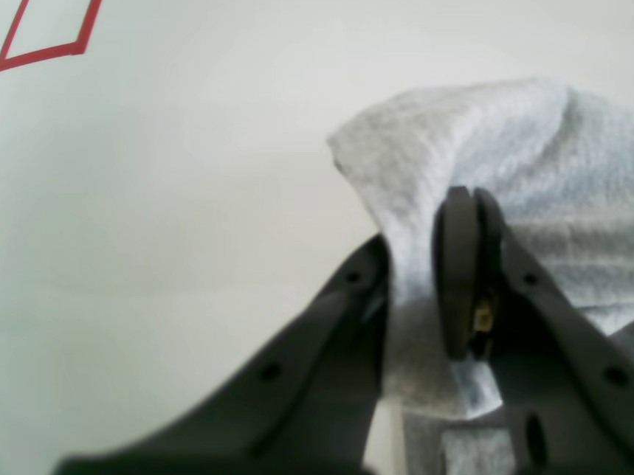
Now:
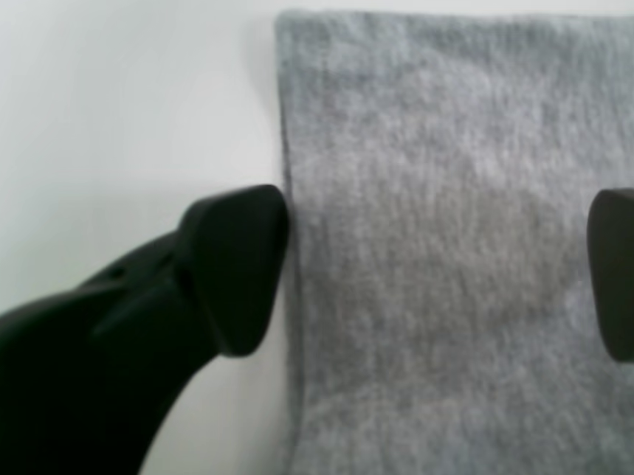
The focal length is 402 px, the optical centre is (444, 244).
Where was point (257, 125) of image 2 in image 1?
[449, 26]
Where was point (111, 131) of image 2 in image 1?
[372, 35]
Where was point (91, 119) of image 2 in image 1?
[362, 30]
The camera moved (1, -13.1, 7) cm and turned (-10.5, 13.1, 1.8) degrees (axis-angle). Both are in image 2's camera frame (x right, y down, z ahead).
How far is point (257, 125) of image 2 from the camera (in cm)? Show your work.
In image 1: (449, 26)
Lens distortion: small
Corrected for the turn = (449, 26) rotated by (10.5, -13.1, -1.8) degrees = (340, -88)
Parallax in y = -88 − 125 = -213 px
Pixels from centre = -88 − 244 = -332 px
Depth = (focal length × move down − pixels from centre × move ahead) / parallax = (402 × (-13.1) − (-332) × 7) / (-213) = (-5266.2 − (-2324)) / (-213) = -2942.2 / (-213) = 13.8 cm
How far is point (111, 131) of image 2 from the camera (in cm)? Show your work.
In image 1: (372, 35)
Lens distortion: small
Corrected for the turn = (372, 35) rotated by (10.5, -13.1, -1.8) degrees = (244, -88)
Parallax in y = -88 − 131 = -219 px
Pixels from centre = -88 − 244 = -332 px
Depth = (focal length × move down − pixels from centre × move ahead) / parallax = (402 × (-13.1) − (-332) × 7) / (-219) = (-5266.2 − (-2324)) / (-219) = -2942.2 / (-219) = 13.4 cm
